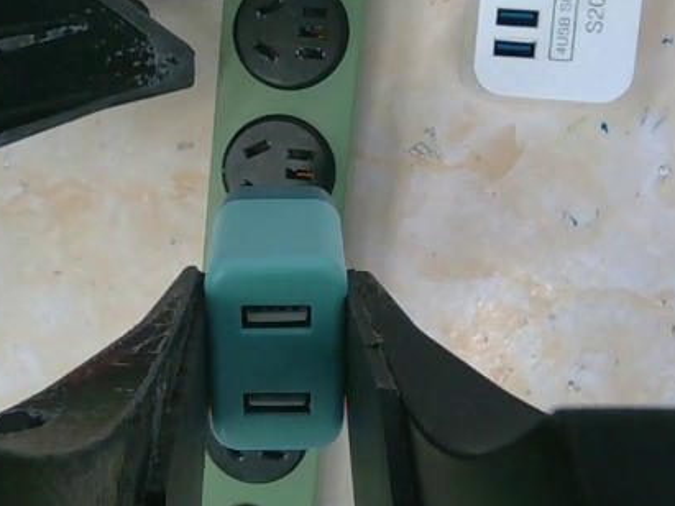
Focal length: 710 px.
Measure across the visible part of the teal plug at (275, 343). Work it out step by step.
True span ≈ 5.3 cm
Edge pixels: (275, 188), (275, 449)
Apparent span = 449 - 188 = 261 px
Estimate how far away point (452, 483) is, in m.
0.046
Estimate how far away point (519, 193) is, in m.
0.252
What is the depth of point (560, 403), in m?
0.259
